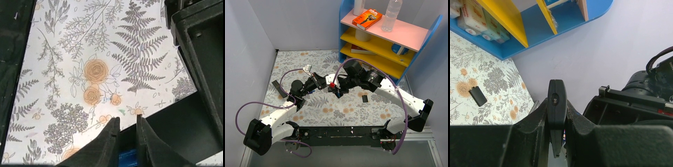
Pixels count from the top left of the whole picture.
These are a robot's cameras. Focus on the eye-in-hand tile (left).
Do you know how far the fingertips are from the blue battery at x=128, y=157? My estimate: 0.022 m.
